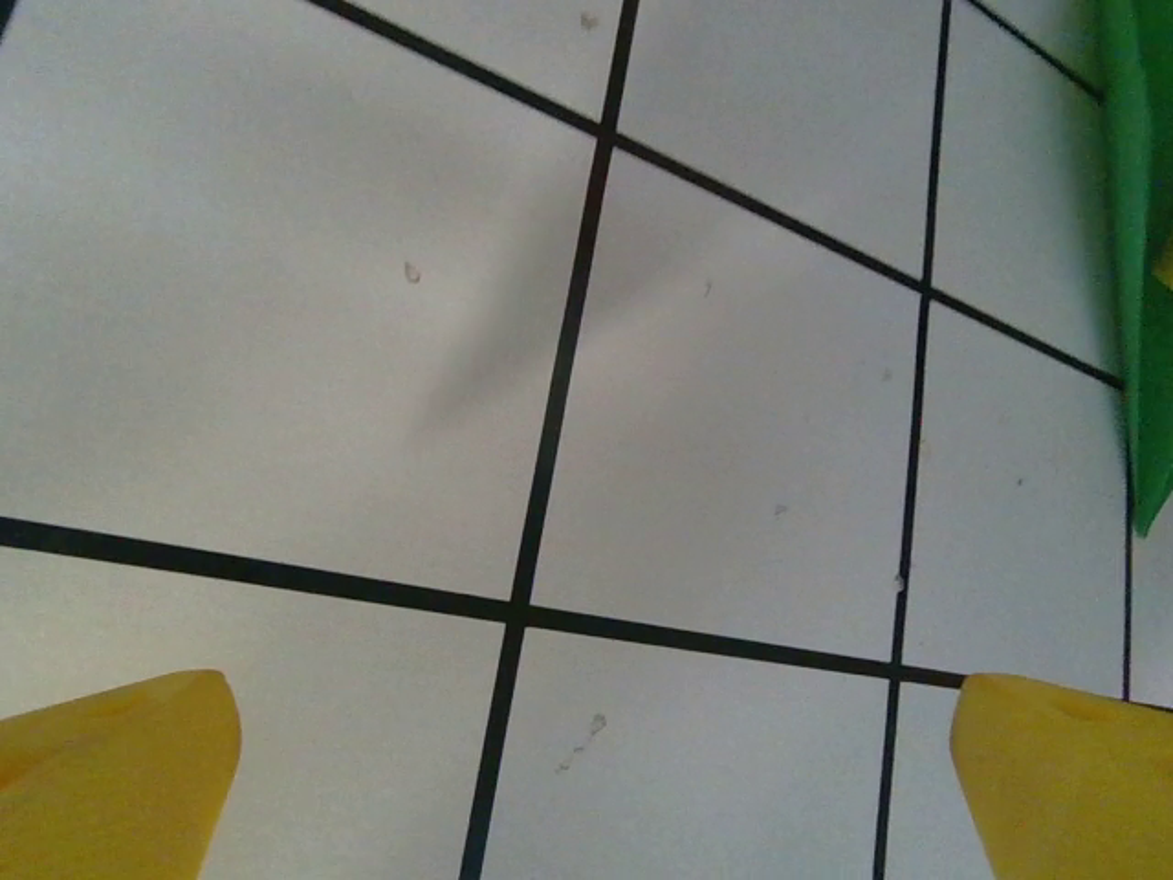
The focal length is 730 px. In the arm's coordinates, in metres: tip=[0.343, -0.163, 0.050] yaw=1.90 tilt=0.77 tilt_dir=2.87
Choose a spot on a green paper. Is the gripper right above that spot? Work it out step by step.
Green paper: at (1139, 96)
Spot straight below the gripper: (483, 666)
Offset right in the image ≈ 0.217 m
Offset up in the image ≈ 0.169 m
Image right, in the arm's axes = (cos(yaw), sin(yaw)) = (cos(1.90), sin(1.90)) = (-0.323, 0.946)
Image up, in the arm's axes = (-sin(yaw), cos(yaw)) = (-0.946, -0.323)
Move = offset right × image right + offset up × image up = 0.217 × (-0.323, 0.946) + 0.169 × (-0.946, -0.323) = (-0.230, 0.151) m
New position = tip + move = (0.343, -0.163) + (-0.230, 0.151) = (0.113, -0.012) m
Distance to move = √((-0.230)² + 0.151²) = 0.275 m
Lined up (within 0.02 m)? 0.275 ≥ 0.02, so no
